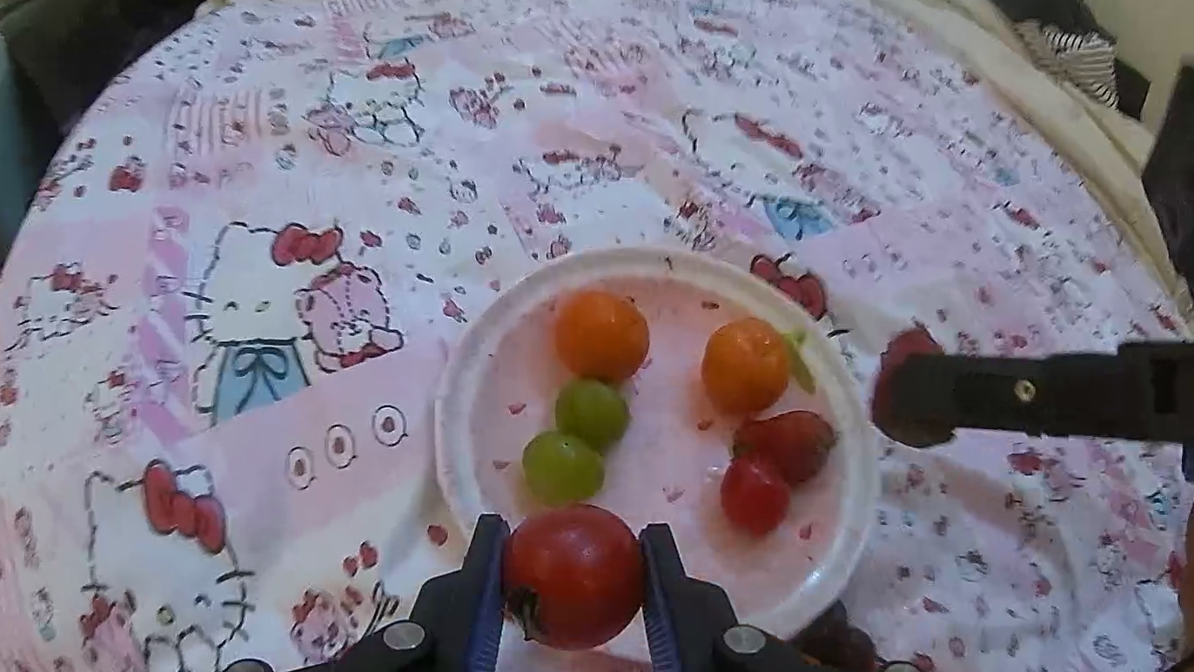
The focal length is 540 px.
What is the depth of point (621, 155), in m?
0.322
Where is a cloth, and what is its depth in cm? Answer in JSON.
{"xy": [386, 154], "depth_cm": 30.4}
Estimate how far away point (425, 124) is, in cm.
32.7
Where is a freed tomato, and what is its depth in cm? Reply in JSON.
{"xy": [570, 571], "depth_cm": 9.8}
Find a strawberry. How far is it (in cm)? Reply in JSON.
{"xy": [797, 441], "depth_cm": 21.6}
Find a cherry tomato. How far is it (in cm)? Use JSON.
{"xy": [754, 488], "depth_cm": 20.9}
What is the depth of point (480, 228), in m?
0.277
